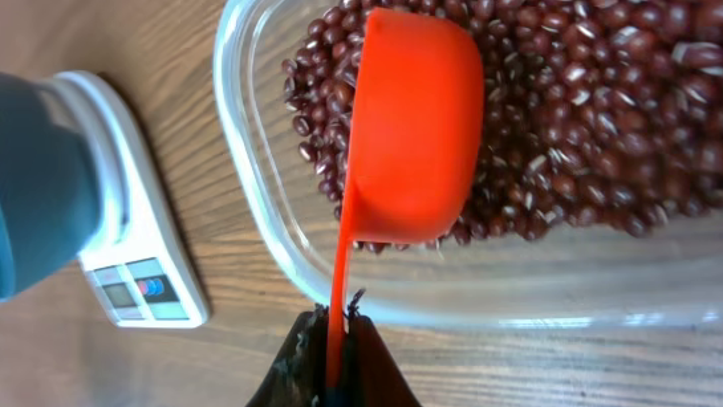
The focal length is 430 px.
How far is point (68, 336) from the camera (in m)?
0.564
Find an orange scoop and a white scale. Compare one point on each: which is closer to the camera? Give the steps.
Orange scoop: pixel (417, 126), depth ≈ 9.8 cm
White scale: pixel (133, 259), depth ≈ 34.0 cm
Depths: 9.8 < 34.0
Closer: orange scoop
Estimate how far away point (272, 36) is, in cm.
14.1
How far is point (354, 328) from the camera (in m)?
0.082
